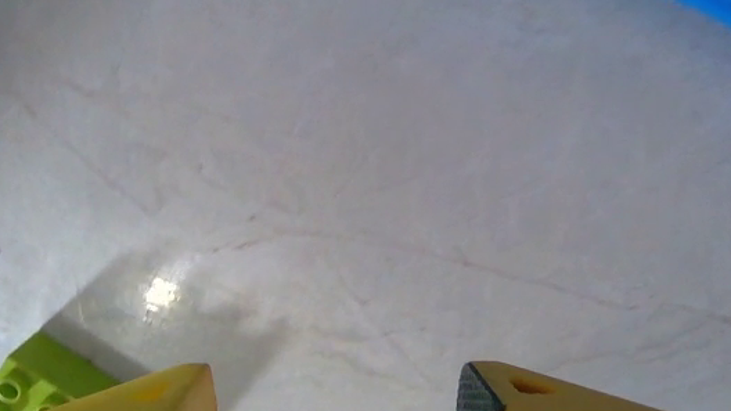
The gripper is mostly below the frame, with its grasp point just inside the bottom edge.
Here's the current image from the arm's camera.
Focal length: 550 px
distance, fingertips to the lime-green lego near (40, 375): 15 centimetres
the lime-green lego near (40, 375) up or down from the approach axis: down
